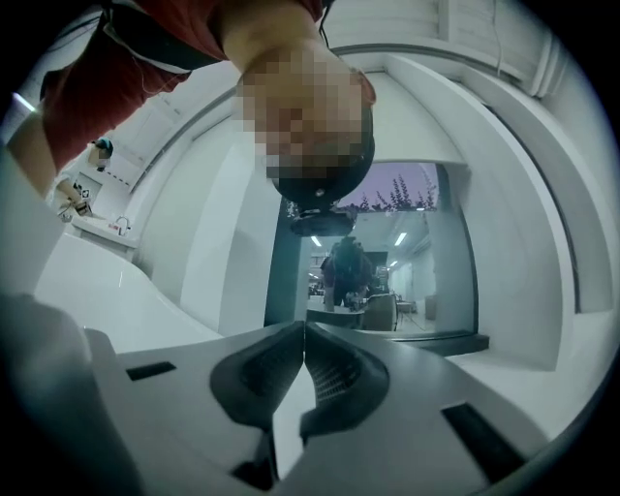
Tell which is farther away: pixel 198,167 or pixel 205,303.
Answer: The farther one is pixel 198,167.
Tell which is farther away: pixel 223,179 or pixel 222,333.
Answer: The farther one is pixel 223,179.
Tell which is farther away: pixel 211,139 or pixel 244,263.
Answer: The farther one is pixel 211,139.
What's the z-distance of pixel 202,162 from the camera?
Answer: About 106.9 cm from the camera.
Let me check the distance from pixel 244,263 to pixel 223,179.
Answer: ~32.6 cm
How far are pixel 202,162 and pixel 211,139 from each other?
Answer: Best guess: 41.6 cm.
